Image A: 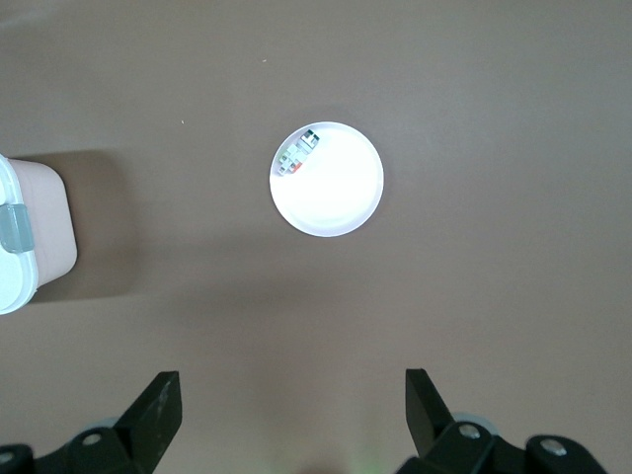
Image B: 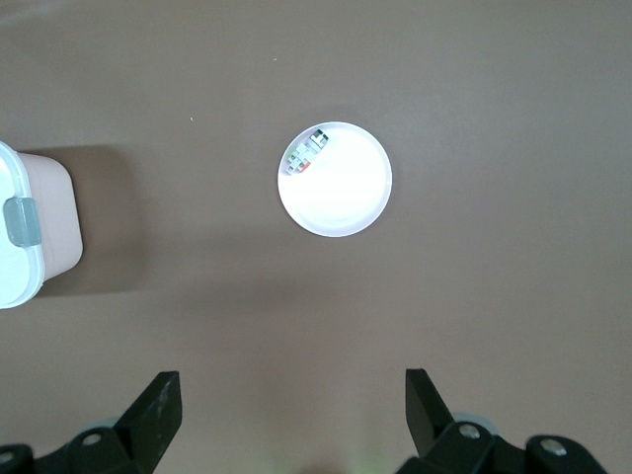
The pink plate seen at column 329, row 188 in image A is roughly 187 mm across.
